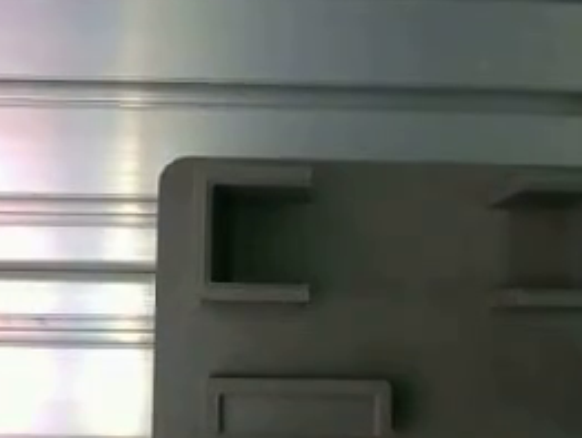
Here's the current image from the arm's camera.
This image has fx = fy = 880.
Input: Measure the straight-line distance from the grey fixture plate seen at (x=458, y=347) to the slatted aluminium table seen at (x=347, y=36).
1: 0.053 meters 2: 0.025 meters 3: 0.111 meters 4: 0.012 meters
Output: 3
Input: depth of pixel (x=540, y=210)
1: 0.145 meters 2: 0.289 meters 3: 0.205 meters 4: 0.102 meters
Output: 2
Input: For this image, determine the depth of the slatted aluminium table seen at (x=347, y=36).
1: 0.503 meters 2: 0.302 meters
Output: 2
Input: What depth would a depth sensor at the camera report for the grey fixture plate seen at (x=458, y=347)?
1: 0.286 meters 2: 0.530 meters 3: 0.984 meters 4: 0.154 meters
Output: 1
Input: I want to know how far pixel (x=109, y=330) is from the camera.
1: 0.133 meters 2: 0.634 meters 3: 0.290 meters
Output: 3
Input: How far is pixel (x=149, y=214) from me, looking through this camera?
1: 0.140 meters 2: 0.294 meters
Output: 2
